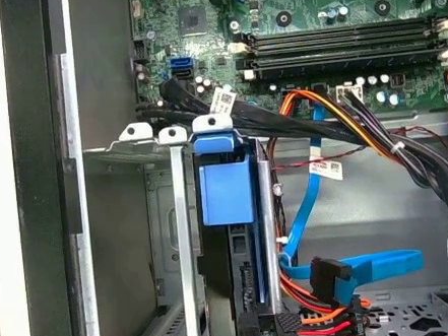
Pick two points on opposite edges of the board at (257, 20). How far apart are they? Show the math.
True span ≈ 20.2 cm
Edges: (133, 20), (394, 20)
Span in the image = 394 − 133 = 261 px
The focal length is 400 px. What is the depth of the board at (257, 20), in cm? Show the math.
Depth = focal length × true span ÷ span in the image = 400 × 20.2 ÷ 261 = 31.0 cm
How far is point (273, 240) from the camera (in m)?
0.186
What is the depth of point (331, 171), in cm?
26.8
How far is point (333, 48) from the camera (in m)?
0.301
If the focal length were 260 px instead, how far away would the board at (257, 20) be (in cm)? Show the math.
Depth = focal length × true span ÷ span in the image = 260 × 20.2 ÷ 261 = 20.1 cm
